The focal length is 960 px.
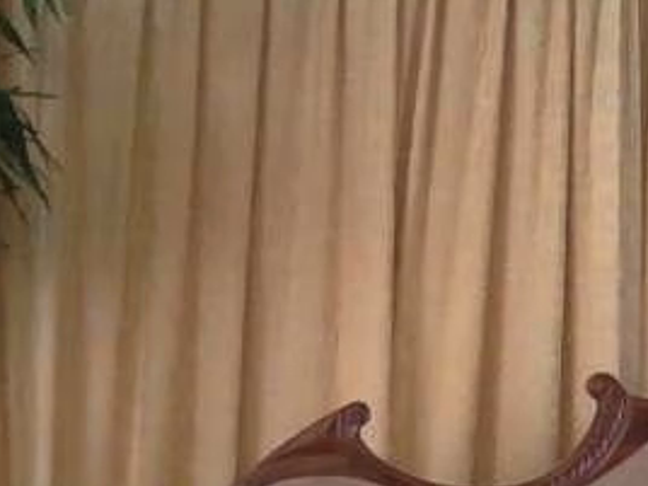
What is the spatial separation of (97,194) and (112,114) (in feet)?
0.728

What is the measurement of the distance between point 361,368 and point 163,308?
22.29 inches

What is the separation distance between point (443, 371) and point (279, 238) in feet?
1.925

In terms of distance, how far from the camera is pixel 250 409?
264.9cm

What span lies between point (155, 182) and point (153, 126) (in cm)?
15.3

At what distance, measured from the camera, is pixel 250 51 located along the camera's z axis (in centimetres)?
274.4

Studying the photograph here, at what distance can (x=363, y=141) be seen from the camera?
8.859ft

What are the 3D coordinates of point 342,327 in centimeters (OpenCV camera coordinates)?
(5.3, 23.7, 265.6)

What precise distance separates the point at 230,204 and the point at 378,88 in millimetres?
520

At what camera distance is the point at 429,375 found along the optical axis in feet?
8.662

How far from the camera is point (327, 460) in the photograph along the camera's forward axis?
6.783 ft

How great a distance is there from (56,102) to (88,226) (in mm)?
346

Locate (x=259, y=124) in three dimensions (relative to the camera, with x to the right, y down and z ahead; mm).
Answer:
(-171, -324, 2729)

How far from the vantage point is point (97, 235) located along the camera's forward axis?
106.28 inches

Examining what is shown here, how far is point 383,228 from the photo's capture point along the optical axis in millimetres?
2654

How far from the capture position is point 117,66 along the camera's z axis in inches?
108.04

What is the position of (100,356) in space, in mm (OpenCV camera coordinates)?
(-603, 314, 2666)

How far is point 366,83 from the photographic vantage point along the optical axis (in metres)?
2.716
